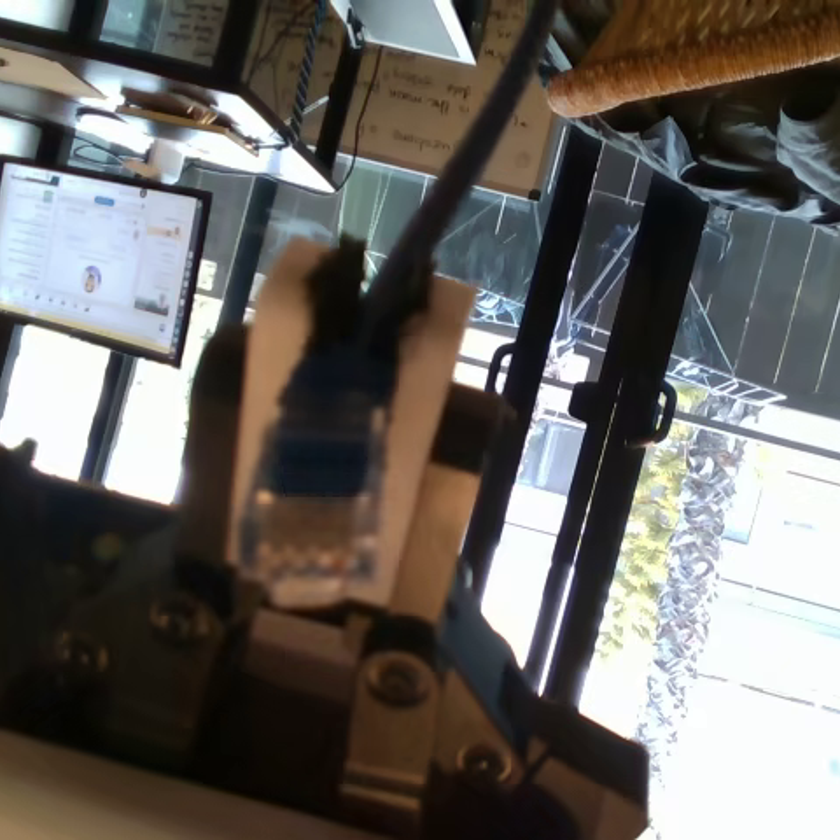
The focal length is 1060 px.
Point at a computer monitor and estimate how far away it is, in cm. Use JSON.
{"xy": [93, 254], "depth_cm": 218.3}
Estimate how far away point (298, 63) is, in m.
2.018
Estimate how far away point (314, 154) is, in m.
2.173
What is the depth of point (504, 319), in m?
3.137
